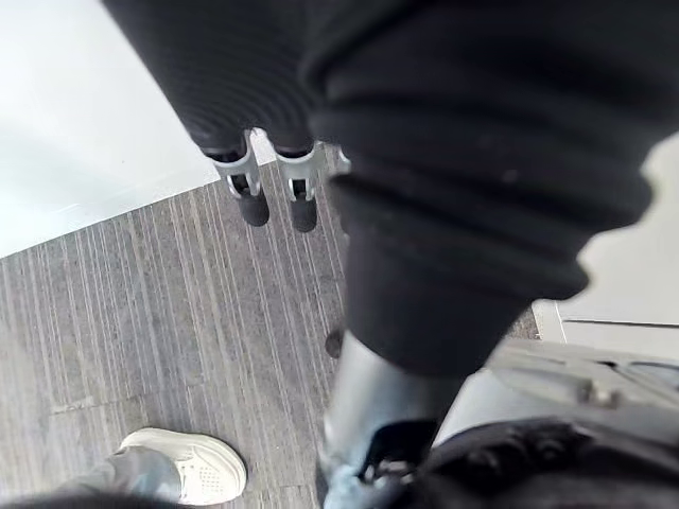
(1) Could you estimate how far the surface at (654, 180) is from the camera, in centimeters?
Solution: The surface at (654, 180) lies at roughly 21.9 cm from the camera.
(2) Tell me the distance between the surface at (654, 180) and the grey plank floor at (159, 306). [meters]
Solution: A string stretched from the surface at (654, 180) to the grey plank floor at (159, 306) would measure 0.703 m.
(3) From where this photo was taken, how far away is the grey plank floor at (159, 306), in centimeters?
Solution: The grey plank floor at (159, 306) lies at roughly 60.6 cm from the camera.
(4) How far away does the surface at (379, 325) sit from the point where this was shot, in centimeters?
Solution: Seen from the camera, the surface at (379, 325) lies at a depth of 6.9 cm.
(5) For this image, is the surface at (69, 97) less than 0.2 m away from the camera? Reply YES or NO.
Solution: NO
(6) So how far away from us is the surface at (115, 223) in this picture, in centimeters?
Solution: Relative to the camera, the surface at (115, 223) sits at a depth of 63.8 cm.
